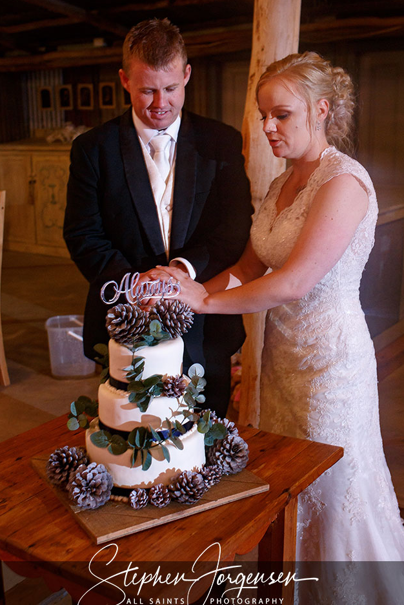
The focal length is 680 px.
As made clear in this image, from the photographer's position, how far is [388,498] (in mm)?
2179

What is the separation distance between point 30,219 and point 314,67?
7803 mm

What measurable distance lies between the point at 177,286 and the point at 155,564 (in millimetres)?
784

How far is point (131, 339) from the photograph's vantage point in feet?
4.80

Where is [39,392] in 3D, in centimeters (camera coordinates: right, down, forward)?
(-108, 60, 451)

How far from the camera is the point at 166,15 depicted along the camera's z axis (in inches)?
317

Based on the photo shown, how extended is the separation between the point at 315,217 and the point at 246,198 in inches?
20.8

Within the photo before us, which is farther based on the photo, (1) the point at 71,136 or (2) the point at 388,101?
(1) the point at 71,136

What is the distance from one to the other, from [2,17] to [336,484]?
334 inches

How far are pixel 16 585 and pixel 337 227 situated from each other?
5.28 ft

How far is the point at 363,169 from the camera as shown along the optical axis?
1.95 metres

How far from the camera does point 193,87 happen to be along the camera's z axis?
844cm

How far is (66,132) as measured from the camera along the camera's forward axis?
9.09 metres

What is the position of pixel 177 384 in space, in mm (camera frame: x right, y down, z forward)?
(-52, 175, 1452)

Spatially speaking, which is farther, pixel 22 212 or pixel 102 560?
pixel 22 212

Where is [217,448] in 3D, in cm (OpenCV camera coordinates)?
(4, 34, 161)

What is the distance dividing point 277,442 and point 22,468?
66cm

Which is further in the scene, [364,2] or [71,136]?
[71,136]

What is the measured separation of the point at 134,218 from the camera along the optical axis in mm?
2296

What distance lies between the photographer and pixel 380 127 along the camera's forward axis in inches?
285

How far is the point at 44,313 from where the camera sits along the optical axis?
6.37 m

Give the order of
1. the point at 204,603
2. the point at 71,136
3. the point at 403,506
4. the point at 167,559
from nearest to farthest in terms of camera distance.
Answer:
1. the point at 167,559
2. the point at 204,603
3. the point at 403,506
4. the point at 71,136

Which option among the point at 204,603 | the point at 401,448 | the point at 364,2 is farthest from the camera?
the point at 364,2
